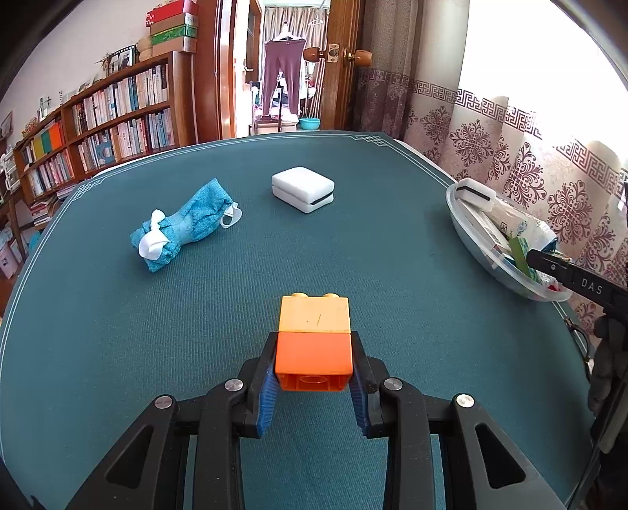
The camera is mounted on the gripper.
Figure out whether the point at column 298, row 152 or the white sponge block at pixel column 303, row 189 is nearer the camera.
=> white sponge block at pixel column 303, row 189
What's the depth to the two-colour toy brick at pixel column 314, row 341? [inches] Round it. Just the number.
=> 4
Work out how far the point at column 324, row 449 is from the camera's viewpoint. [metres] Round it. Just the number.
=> 0.11
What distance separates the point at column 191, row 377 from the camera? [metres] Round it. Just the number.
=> 0.13
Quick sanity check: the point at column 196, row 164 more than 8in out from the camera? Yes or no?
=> Yes
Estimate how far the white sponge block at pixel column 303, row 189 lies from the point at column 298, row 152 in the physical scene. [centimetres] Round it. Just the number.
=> 19
